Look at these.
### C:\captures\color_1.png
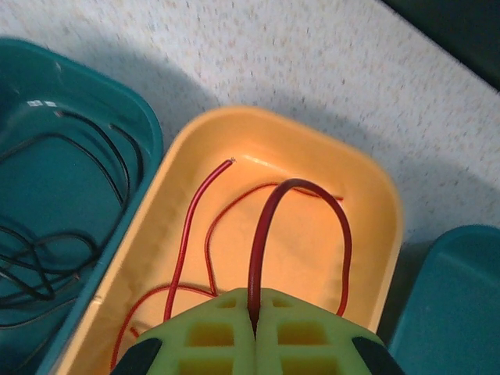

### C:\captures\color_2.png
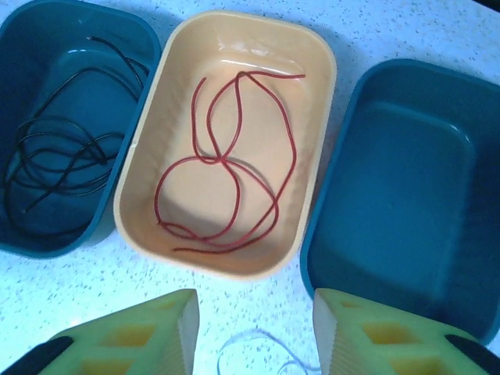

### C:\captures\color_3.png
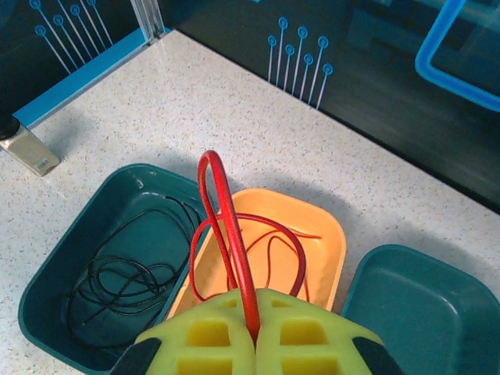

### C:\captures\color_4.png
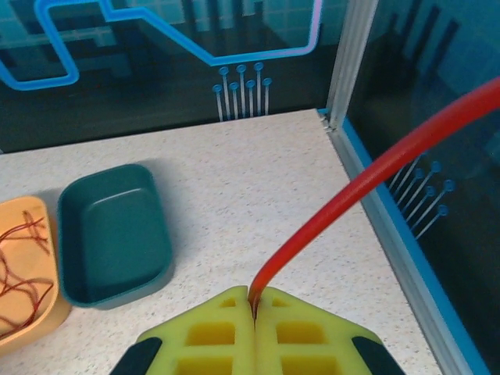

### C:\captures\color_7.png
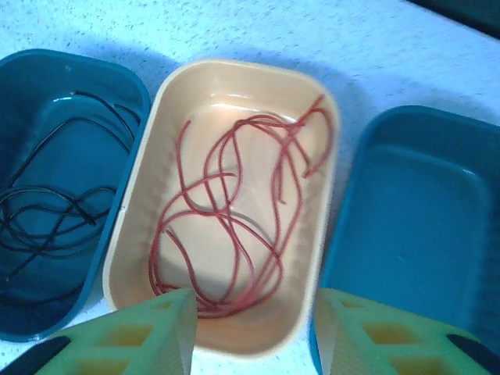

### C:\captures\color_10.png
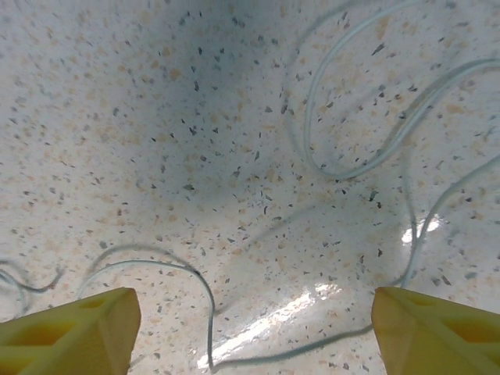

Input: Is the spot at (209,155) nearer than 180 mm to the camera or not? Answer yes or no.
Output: yes
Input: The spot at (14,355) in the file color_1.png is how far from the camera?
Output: 219 mm
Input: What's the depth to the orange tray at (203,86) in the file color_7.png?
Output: 300 mm
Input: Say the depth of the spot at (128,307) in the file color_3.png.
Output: 398 mm
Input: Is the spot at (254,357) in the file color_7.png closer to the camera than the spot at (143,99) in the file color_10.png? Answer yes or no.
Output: no
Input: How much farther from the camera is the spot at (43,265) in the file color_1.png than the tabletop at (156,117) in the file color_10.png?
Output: 111 mm
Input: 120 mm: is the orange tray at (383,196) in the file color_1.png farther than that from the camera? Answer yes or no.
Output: yes
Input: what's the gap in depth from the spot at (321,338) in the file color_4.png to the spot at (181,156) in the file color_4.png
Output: 593 mm
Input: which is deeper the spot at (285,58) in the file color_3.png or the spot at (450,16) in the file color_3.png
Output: the spot at (285,58) in the file color_3.png
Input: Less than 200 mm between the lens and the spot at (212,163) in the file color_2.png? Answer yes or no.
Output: no
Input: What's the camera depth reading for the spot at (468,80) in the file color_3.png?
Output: 358 mm
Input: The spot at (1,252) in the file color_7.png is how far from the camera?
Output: 305 mm
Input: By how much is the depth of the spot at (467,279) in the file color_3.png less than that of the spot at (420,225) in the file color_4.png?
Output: 174 mm
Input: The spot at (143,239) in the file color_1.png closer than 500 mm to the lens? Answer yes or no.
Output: yes
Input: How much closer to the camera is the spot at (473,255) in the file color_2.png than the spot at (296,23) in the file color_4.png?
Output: 300 mm
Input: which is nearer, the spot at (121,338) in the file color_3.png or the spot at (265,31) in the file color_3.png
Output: the spot at (121,338) in the file color_3.png
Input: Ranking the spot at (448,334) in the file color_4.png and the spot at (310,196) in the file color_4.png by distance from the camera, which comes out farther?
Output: the spot at (310,196) in the file color_4.png
